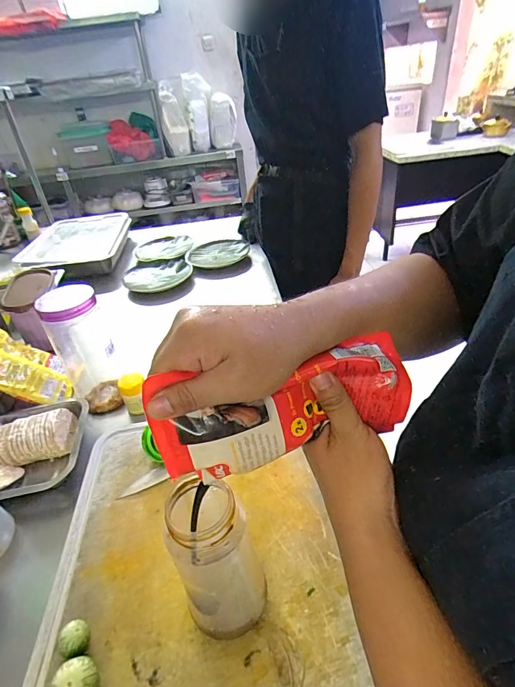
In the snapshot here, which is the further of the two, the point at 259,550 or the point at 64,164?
the point at 64,164

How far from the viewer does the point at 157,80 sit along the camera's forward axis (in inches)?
75.59

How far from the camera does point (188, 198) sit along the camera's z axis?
2.48m

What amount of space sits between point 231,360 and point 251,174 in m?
2.74

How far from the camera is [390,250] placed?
8.365 ft

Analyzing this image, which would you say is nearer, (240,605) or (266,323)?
(266,323)

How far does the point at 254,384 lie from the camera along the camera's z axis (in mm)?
243

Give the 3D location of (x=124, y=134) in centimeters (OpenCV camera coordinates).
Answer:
(-75.4, -118.4, 220.1)

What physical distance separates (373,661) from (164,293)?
3.038 ft

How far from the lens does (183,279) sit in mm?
1036

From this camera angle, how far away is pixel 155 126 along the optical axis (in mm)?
2172

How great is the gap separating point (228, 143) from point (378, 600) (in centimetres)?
262.0

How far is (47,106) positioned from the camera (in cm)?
189.6

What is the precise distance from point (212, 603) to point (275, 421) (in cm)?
18.8

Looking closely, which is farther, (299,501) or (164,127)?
(164,127)

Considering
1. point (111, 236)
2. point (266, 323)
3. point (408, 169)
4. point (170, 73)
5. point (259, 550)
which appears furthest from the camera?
point (408, 169)

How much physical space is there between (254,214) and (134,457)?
794mm

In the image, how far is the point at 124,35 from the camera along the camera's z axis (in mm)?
1528

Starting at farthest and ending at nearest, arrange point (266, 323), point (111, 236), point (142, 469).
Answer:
point (111, 236), point (142, 469), point (266, 323)

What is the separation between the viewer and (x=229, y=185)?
2533 mm

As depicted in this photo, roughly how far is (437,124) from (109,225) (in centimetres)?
219.9

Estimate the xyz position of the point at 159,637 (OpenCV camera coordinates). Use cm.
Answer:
(-9.7, 28.9, 38.2)

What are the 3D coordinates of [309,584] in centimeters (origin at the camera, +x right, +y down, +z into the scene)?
(5.5, 25.2, 40.6)
